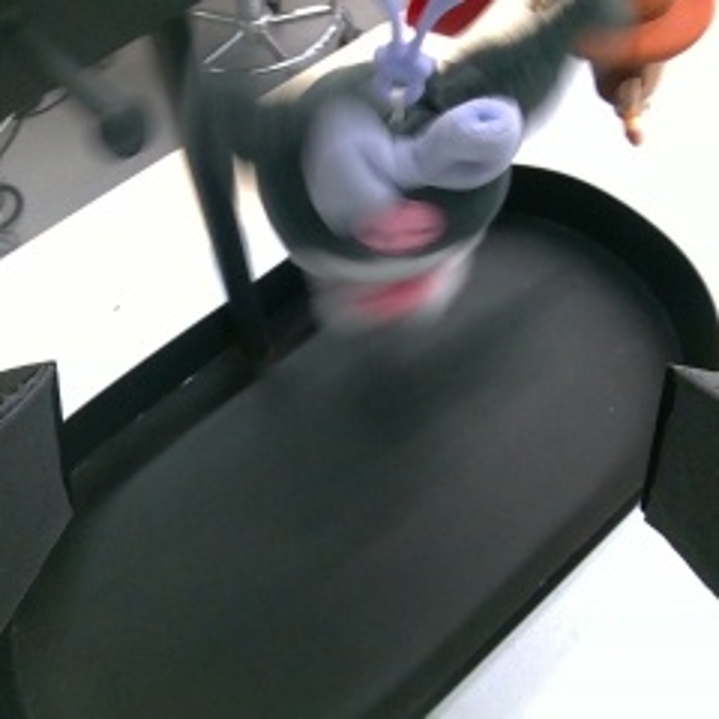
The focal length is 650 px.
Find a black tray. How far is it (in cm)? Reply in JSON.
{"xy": [340, 501], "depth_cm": 25.0}
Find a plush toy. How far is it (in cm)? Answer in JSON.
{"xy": [381, 157], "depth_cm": 17.4}
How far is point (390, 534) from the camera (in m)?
0.242
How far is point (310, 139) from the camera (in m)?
0.177
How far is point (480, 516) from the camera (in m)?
0.241
